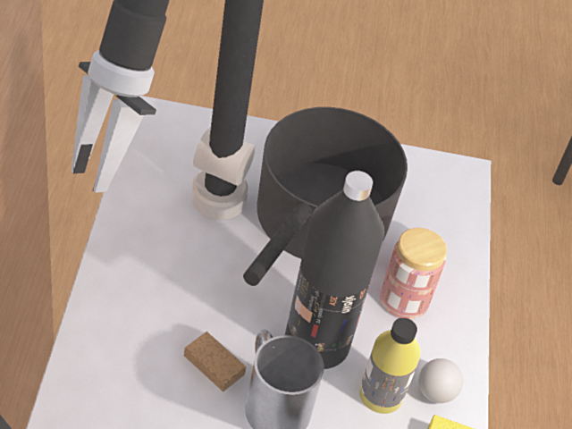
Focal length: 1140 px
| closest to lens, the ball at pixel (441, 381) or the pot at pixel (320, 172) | ball |
